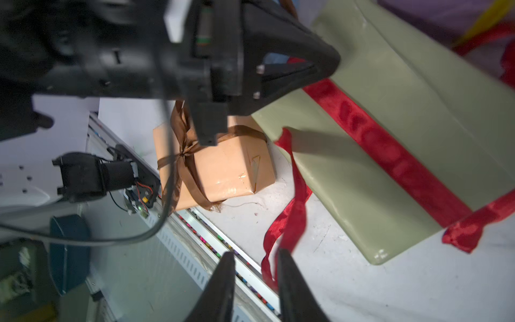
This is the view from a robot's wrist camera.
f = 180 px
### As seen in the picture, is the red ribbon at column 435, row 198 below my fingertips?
no

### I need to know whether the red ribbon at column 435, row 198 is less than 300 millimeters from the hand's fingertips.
yes

